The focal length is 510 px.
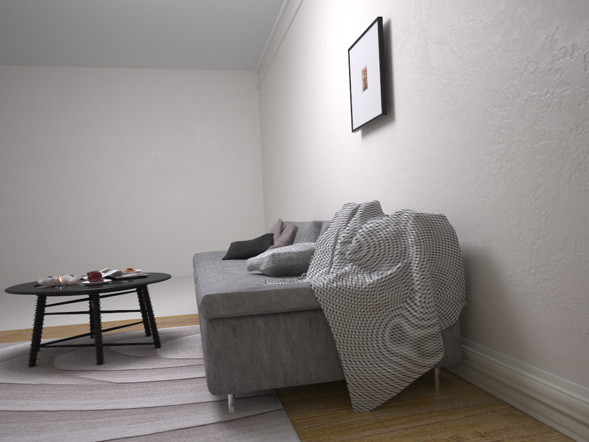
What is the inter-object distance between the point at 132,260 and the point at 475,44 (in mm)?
6729

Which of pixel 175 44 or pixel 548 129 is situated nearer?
pixel 548 129

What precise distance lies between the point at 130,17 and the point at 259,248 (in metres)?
3.54

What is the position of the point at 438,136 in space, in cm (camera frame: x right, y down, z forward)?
(60, -41, 247)

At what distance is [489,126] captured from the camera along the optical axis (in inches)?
80.6

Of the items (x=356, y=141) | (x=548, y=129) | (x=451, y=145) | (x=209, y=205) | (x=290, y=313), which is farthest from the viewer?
(x=209, y=205)

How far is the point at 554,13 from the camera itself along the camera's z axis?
1669 mm

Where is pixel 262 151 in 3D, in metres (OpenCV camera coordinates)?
(-0.85, -1.12, 8.15)

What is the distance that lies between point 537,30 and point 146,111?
276 inches

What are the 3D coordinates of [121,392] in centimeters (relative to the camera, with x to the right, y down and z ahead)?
(-88, 78, 232)

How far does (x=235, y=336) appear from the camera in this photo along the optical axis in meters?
1.95

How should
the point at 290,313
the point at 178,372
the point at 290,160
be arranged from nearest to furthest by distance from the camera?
the point at 290,313 < the point at 178,372 < the point at 290,160

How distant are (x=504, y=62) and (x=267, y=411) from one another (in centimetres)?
162

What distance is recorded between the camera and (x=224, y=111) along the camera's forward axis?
809 centimetres

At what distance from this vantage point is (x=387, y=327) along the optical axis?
6.63ft

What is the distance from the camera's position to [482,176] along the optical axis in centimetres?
211

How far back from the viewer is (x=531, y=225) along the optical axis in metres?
1.83

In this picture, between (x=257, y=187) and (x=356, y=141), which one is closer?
(x=356, y=141)

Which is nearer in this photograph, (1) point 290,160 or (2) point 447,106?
(2) point 447,106

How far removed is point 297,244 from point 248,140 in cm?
560

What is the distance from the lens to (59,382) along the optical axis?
2.52 meters

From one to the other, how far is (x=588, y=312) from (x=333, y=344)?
923 mm

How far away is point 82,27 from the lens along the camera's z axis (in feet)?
20.1
